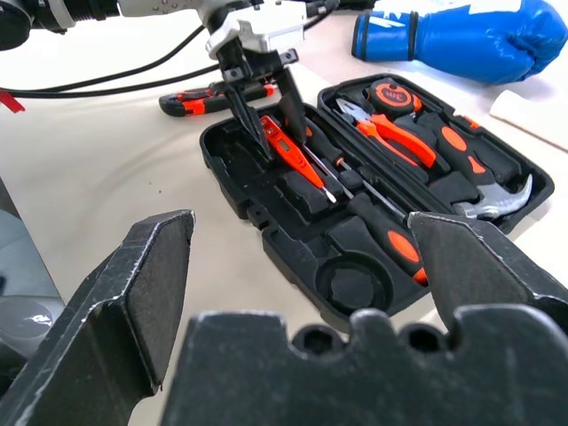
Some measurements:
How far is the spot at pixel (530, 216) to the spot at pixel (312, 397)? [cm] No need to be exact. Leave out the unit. 36
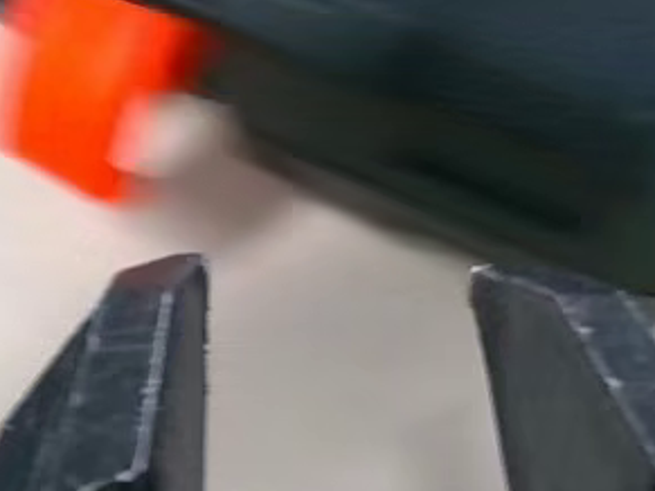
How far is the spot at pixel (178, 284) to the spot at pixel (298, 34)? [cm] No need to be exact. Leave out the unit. 7
